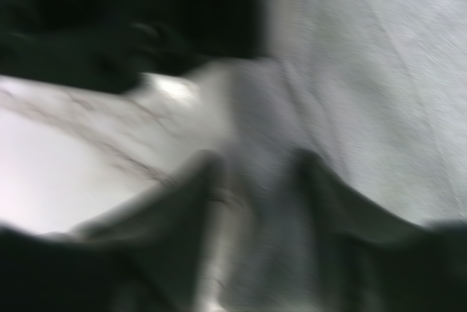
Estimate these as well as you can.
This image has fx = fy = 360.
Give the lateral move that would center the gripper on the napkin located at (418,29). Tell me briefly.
Probably 6.5 cm to the right.

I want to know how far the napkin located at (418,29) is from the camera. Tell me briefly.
About 14.5 cm from the camera.

